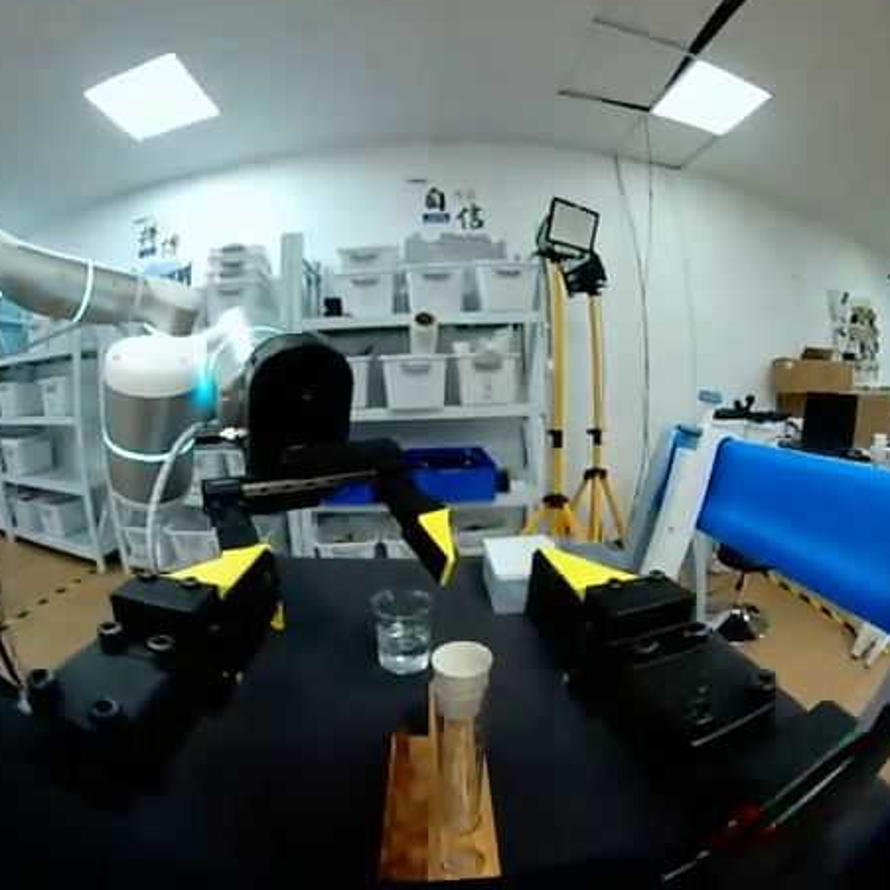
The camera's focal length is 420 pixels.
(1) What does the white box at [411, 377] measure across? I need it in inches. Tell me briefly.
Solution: Measured across, the white box at [411, 377] comes to 9.9 inches.
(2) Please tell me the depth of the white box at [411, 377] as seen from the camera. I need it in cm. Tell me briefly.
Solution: In this image, the depth of the white box at [411, 377] is roughly 176.3 centimeters.
